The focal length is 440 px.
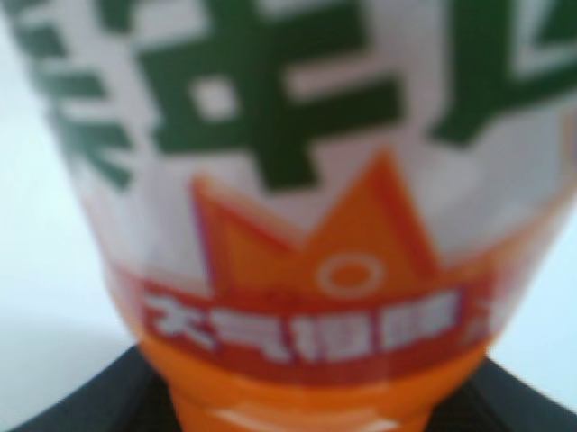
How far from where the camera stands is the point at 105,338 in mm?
185

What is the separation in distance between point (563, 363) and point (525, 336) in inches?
0.68

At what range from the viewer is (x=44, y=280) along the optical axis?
0.201 m

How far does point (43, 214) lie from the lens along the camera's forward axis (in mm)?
229

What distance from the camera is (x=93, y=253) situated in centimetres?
21.5

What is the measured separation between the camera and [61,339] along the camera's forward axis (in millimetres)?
183

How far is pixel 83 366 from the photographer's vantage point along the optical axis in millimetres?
177

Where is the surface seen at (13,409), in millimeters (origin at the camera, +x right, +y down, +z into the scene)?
(-101, 77, 164)

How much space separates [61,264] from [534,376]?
0.212m

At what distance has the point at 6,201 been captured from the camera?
0.234 m

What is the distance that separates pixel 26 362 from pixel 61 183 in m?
0.105

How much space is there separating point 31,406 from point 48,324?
33 mm

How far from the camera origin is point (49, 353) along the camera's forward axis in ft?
0.584

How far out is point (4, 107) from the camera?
0.293m

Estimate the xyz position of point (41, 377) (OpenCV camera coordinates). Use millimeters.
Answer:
(-94, 68, 171)

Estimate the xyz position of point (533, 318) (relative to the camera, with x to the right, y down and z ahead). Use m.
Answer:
(0.108, 0.051, 0.197)
